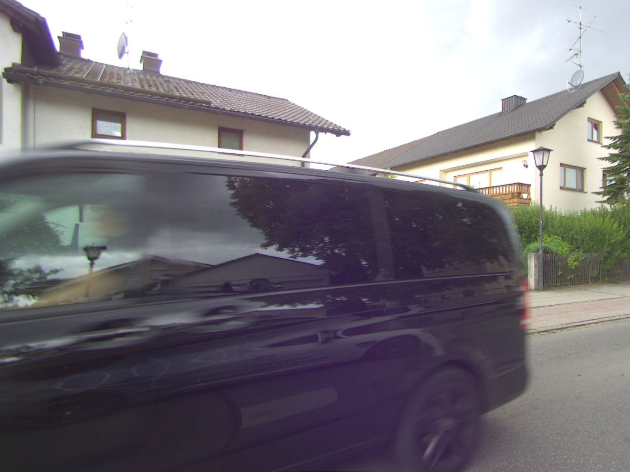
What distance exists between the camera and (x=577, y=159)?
20.7 m

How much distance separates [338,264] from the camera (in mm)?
2240

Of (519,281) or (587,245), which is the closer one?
(519,281)

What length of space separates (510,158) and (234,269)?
21.8 meters

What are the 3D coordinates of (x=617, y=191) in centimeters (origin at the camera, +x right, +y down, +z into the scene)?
(1557, -222, 1933)

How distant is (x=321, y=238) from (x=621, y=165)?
22.3 meters

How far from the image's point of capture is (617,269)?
14055mm

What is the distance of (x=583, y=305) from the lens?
8.81m

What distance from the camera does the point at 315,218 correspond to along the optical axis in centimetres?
215

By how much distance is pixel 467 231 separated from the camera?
2.52m

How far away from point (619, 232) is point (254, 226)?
51.0ft

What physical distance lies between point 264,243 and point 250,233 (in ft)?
0.54

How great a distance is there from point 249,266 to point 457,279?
130 centimetres

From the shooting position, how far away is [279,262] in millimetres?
2209

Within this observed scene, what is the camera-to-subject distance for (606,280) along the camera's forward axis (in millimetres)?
13370

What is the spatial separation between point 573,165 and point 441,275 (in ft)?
75.8

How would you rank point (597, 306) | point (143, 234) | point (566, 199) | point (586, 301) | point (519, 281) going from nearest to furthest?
point (143, 234), point (519, 281), point (597, 306), point (586, 301), point (566, 199)

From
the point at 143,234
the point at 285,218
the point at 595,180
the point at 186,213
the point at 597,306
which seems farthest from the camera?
the point at 595,180

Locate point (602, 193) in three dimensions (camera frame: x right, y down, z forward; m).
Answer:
(16.78, -2.38, 21.93)

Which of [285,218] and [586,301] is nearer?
[285,218]

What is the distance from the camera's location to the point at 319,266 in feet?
6.98

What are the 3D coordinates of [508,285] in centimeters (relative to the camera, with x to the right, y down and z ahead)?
(129, 32, 253)

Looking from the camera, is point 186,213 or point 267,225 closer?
point 186,213
